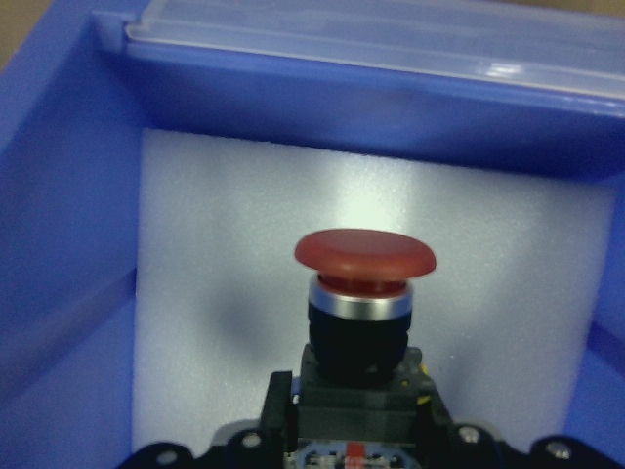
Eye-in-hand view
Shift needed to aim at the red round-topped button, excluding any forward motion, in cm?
0.0 centimeters to the right and 5.3 centimeters up

